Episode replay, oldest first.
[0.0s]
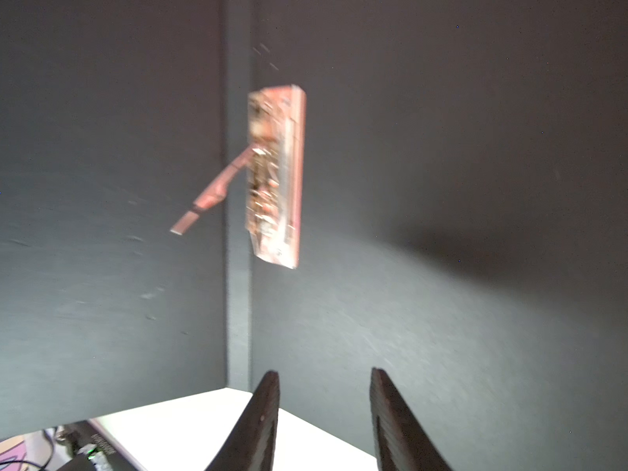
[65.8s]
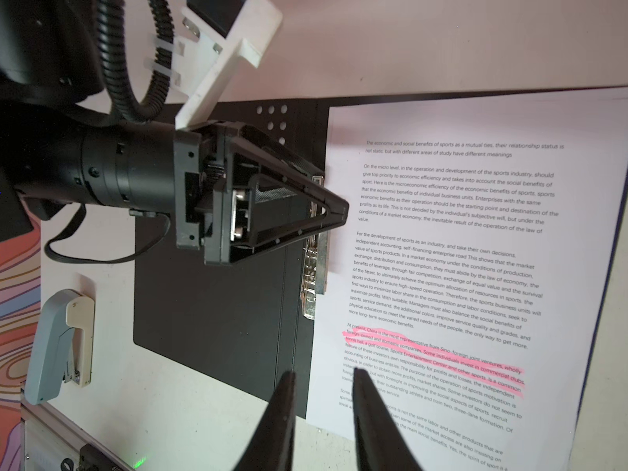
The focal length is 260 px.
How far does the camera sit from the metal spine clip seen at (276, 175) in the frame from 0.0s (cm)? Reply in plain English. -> Roughly 16.3 centimeters from the viewpoint.
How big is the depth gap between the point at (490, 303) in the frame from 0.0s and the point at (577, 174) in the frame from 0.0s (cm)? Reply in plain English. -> Just about 2.2 centimeters.
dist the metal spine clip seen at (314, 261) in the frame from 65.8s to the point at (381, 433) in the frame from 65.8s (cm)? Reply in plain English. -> Around 20.1 centimeters.
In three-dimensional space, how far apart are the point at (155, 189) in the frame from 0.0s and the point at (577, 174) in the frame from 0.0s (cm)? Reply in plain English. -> I'd say 20.6 centimeters.
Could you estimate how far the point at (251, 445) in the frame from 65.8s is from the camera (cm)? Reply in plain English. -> Close to 6.4 centimeters.
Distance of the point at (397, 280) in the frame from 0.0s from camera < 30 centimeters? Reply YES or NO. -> YES
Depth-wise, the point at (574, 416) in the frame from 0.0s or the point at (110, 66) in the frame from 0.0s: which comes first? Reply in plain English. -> Closer: the point at (574, 416) in the frame from 0.0s
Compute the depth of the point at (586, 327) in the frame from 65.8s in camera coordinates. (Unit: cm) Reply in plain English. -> Approximately 18.4 centimeters.
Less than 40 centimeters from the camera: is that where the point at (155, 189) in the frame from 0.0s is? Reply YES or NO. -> YES
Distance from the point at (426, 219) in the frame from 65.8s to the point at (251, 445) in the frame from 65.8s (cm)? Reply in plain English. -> About 20.1 centimeters apart.
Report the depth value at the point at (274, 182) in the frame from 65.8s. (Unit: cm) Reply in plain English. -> About 15.9 centimeters from the camera.
